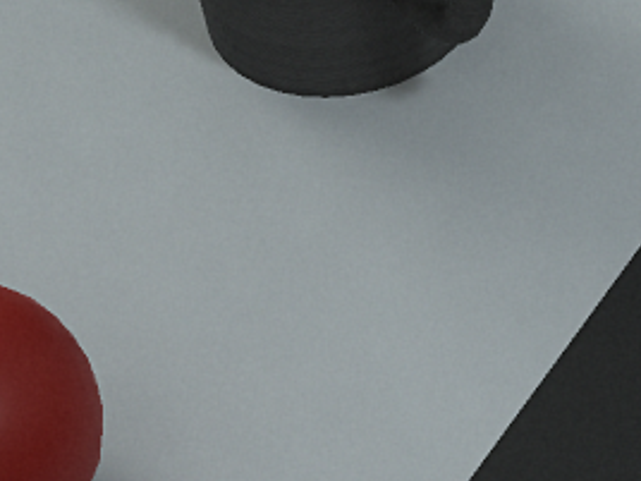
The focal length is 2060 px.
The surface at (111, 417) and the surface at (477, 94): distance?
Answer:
0.12 m
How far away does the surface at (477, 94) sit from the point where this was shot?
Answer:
0.50 m
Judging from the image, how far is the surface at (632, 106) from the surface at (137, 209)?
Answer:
0.12 m
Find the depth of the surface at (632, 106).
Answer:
0.49 m
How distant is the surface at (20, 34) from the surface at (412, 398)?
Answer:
0.16 m
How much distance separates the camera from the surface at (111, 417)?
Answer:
0.46 m
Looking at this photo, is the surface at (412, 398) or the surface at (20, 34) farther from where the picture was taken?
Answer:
the surface at (20, 34)
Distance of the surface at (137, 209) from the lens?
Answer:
0.50 m
